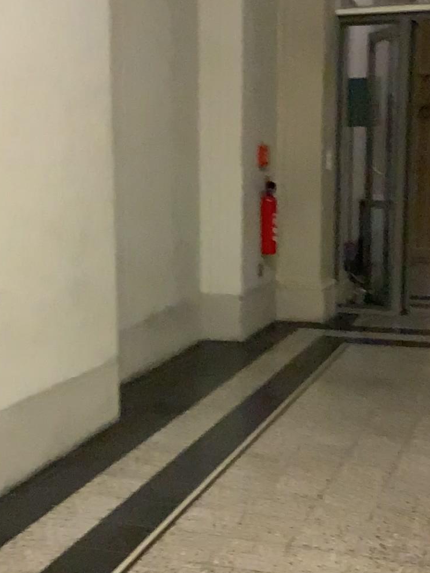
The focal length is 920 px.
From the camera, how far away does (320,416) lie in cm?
418

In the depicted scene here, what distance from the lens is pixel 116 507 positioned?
3163 millimetres

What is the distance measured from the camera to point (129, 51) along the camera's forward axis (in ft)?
14.2

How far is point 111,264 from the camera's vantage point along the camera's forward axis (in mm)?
4049

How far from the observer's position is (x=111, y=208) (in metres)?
4.01

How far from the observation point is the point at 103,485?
3.36 m

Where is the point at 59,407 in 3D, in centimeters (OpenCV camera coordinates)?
(-62, 49, 367)

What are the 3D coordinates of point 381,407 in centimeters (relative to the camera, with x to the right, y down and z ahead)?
(78, 57, 430)

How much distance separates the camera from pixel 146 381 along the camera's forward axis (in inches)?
190

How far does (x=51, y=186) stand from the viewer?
3520 millimetres

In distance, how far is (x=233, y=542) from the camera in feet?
9.42

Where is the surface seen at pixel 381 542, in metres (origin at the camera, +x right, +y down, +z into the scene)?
(0.52, 0.80, 2.86)
